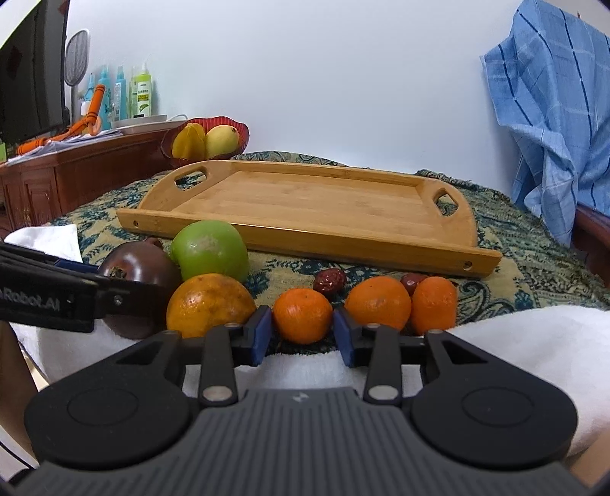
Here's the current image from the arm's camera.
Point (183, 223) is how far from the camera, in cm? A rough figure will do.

Around 25 cm

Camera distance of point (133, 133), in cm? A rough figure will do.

Around 57 cm

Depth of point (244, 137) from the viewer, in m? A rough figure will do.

Around 0.64 m

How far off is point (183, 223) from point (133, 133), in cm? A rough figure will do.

Around 51 cm

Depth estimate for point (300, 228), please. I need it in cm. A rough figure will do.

Around 23 cm

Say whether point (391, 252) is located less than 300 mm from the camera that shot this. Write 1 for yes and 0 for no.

1

